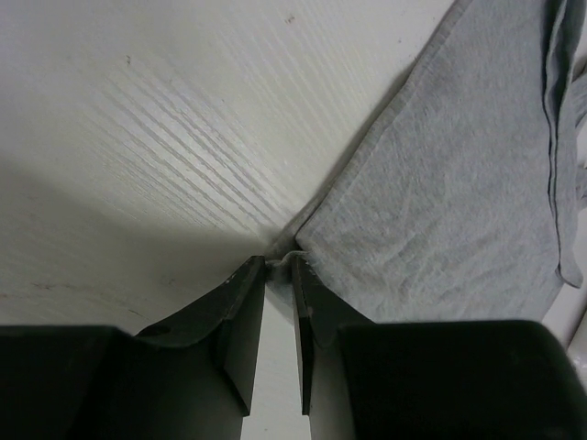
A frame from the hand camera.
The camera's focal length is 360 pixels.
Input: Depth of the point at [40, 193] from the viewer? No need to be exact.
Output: Around 10 centimetres.
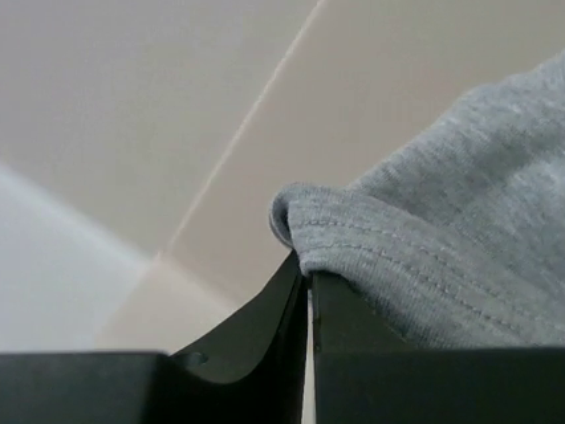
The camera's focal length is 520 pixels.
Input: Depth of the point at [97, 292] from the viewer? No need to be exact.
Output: Around 94 centimetres.
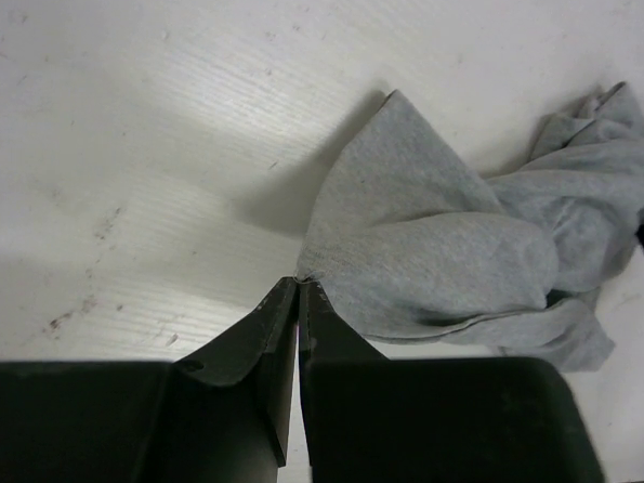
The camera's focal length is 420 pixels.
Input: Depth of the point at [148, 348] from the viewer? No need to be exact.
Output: Around 21 centimetres.
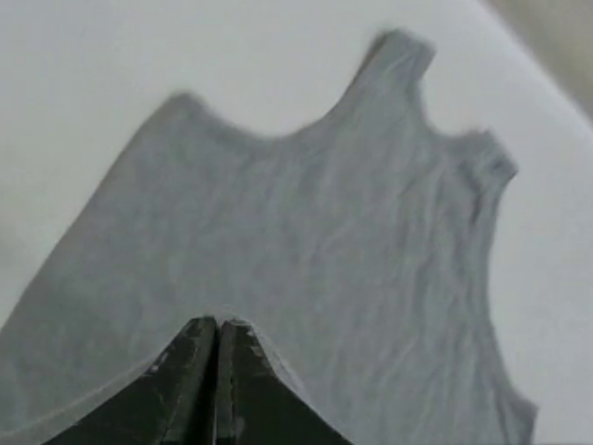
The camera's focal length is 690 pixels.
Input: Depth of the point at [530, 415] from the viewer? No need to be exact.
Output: Around 62 centimetres.
